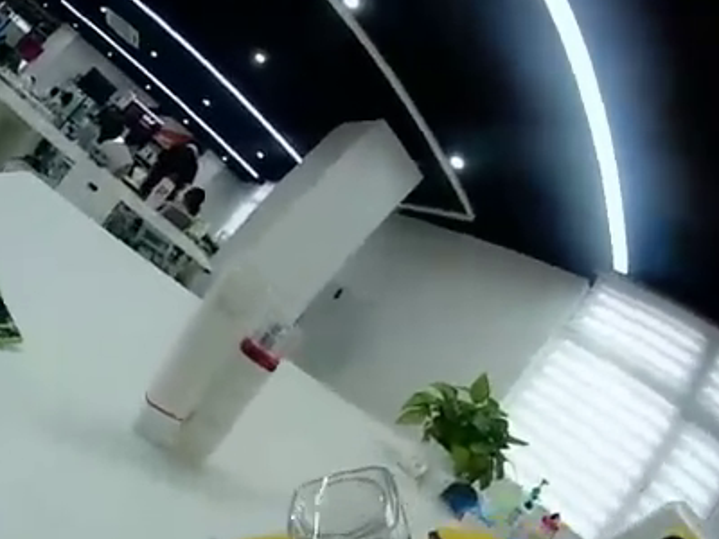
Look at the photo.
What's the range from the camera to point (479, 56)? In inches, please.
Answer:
Roughly 82.9 inches
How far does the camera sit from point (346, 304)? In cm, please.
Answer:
Roughly 391.1 centimeters
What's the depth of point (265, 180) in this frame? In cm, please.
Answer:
Roughly 591.8 centimeters
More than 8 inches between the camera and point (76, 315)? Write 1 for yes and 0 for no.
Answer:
1
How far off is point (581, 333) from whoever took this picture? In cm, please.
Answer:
Roughly 244.1 centimeters
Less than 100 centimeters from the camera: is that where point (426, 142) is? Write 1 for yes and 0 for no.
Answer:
0
